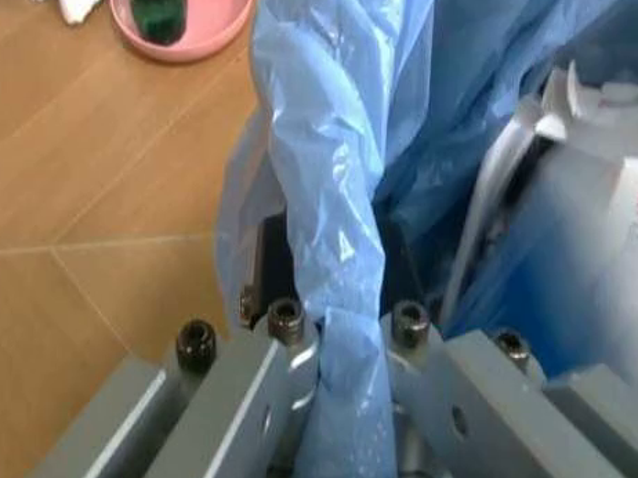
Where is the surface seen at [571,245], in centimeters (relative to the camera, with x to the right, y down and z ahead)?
(9.7, 0.2, 18.1)

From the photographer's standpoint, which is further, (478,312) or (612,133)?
(478,312)

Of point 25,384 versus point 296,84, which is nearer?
point 296,84

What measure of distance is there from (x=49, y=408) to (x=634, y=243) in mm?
463

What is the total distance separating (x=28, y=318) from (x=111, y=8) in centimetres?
33.5

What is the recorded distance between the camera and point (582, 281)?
0.592 feet

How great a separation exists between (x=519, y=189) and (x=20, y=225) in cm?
51.4

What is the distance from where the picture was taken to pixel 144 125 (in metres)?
0.557

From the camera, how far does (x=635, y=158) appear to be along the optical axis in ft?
0.555

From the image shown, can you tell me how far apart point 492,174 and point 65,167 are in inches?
19.87

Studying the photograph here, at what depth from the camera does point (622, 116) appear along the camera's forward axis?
176mm

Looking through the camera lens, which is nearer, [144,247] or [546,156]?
[546,156]

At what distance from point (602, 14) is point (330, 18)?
117 mm

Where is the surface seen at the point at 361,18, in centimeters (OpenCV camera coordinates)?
(1.0, -4.0, 10.8)

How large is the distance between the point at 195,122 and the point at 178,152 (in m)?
0.041

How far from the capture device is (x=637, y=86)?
0.592 feet

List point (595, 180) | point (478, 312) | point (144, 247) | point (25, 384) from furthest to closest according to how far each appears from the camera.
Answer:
point (144, 247), point (25, 384), point (478, 312), point (595, 180)

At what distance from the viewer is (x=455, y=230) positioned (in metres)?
0.213

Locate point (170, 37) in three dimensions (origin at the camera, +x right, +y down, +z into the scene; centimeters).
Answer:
(-20.6, -20.9, 60.0)

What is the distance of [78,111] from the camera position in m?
0.554

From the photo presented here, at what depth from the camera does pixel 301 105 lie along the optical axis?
0.106 meters

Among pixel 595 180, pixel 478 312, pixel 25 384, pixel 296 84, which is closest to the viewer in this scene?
pixel 296 84

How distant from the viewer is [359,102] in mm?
110
